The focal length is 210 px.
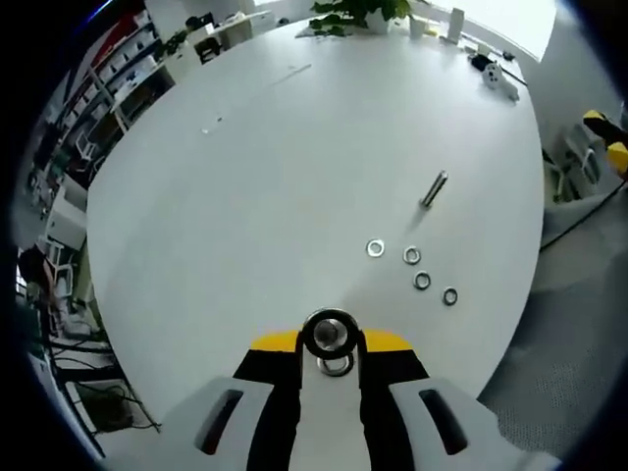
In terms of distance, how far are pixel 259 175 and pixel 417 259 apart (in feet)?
0.73

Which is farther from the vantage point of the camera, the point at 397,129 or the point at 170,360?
the point at 397,129

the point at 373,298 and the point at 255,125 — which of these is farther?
the point at 255,125

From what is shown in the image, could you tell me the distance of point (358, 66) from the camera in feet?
1.16

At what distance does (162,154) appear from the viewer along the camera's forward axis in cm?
31.8

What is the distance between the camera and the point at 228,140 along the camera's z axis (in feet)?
0.96

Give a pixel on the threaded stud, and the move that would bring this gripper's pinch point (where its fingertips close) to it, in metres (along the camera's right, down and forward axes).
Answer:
(435, 188), offset (0.112, -0.102, 0.063)

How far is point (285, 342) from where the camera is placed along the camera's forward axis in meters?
0.09

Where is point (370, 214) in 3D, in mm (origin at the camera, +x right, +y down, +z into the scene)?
(48, -28, 226)

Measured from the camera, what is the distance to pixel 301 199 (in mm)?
240

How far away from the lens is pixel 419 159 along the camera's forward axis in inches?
9.71

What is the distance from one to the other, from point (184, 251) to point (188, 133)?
10.86 inches

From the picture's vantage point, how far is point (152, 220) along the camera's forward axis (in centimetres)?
26.0

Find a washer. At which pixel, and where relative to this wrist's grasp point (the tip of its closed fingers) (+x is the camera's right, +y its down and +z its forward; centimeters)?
(330, 331), offset (0.4, 0.8, 0.0)

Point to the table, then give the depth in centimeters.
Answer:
[246, 177], 26.1 centimeters

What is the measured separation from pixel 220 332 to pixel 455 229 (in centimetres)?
29.8

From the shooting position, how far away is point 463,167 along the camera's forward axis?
23.9cm

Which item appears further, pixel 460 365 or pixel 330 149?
pixel 330 149

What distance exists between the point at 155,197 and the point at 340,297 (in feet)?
1.18

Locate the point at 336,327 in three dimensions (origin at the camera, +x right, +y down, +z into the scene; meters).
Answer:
(0.006, 0.057, 0.127)
